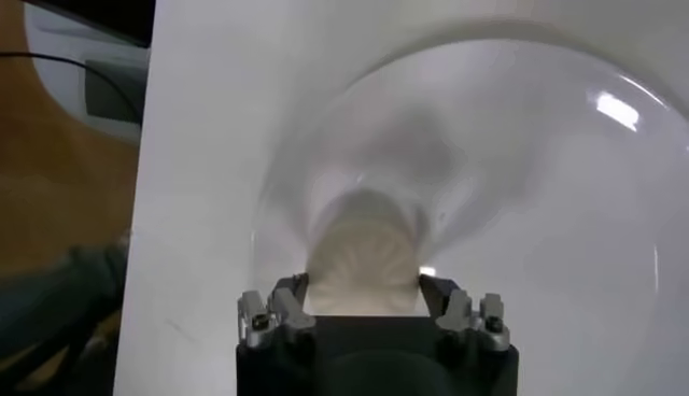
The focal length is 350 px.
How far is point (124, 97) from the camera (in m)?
0.784
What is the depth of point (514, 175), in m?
0.240
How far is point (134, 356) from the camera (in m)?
0.275
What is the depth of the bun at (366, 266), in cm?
23.3
